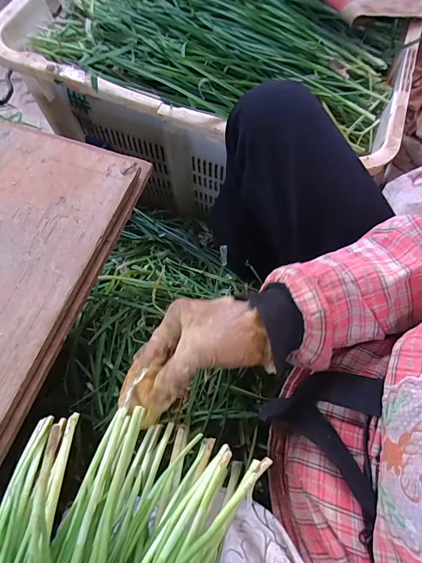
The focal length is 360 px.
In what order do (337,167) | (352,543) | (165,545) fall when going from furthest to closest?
(337,167)
(352,543)
(165,545)

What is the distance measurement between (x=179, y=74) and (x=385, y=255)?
0.43 m

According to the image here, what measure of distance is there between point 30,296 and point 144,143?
0.38 metres

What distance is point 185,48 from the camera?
0.56 m

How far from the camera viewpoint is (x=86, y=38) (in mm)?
580

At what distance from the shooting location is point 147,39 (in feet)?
1.87

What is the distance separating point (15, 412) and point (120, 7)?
62.1 centimetres

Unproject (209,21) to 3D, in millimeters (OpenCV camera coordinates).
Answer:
(-1, -414, 563)

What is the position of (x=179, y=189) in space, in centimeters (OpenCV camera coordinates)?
(-6.4, -18.9, 73.9)

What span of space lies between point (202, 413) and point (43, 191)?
1.202ft

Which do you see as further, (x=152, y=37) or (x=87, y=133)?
(x=87, y=133)

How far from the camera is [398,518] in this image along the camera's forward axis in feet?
0.72

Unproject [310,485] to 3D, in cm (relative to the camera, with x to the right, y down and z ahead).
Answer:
(8.0, 16.5, 29.0)

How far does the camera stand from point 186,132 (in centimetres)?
55.0

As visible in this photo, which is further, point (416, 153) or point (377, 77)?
point (416, 153)

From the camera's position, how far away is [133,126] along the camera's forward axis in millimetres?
607

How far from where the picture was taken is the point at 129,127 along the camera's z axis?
0.61 m

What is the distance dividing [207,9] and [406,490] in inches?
27.06

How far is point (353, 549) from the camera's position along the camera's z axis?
26.7 centimetres

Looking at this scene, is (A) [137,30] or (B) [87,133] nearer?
(A) [137,30]

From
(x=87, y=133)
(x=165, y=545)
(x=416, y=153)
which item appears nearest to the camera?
(x=165, y=545)

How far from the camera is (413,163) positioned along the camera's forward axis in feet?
3.08

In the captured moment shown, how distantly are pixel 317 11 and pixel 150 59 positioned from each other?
1.018ft
